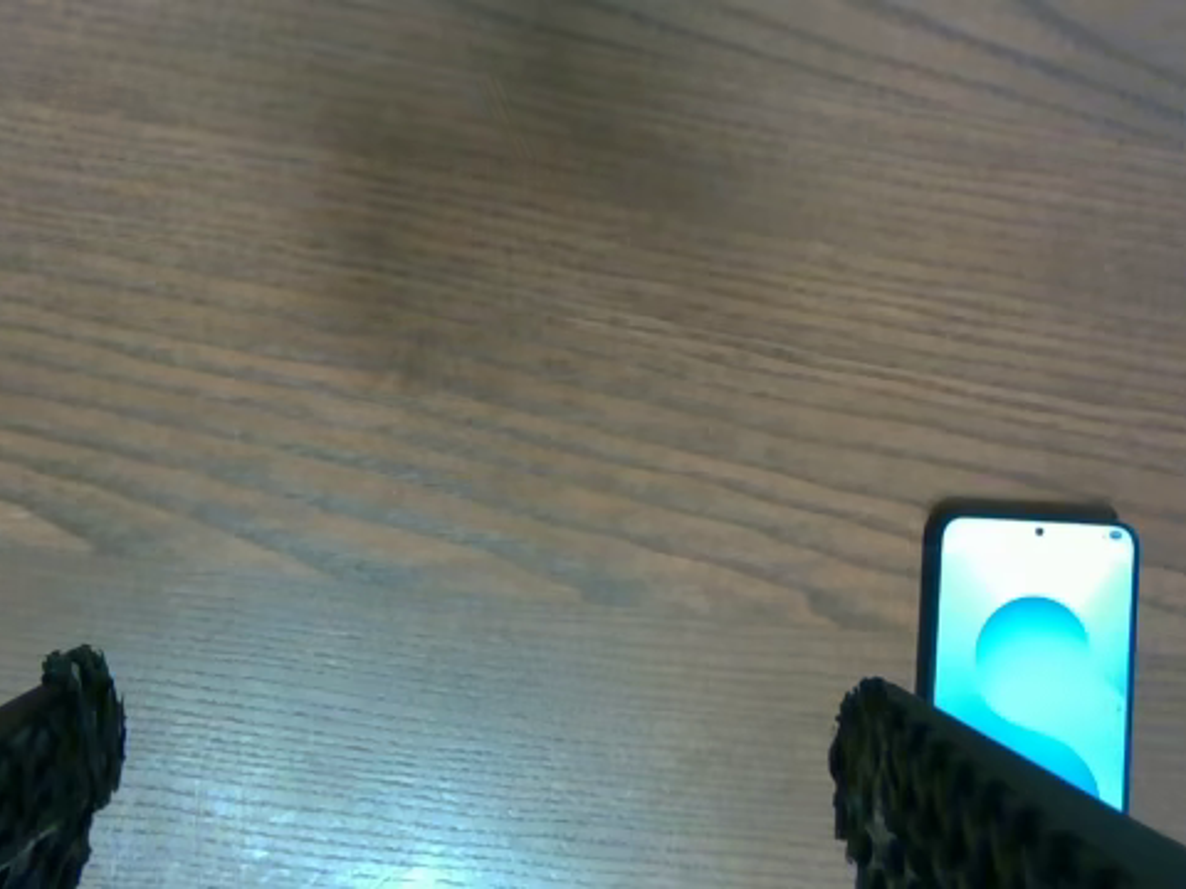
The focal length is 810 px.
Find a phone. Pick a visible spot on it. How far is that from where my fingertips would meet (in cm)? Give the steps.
Where the fingertips would meet: pixel (469, 729), depth ≈ 9.5 cm
Phone: pixel (1029, 564), depth ≈ 27.6 cm
Ahead = object depth − fingertip depth = 27.6 − 9.5 = 18.1 cm
Right of the fingertips ≈ 19.2 cm
Down from the fingertips ≈ 0.8 cm
Distance = √(ahead² + right² + down²) = √(18.1² + 19.2² + 0.8²) = 26.4 cm
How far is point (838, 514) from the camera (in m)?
0.281
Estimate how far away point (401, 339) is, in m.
0.269
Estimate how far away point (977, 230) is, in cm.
28.8
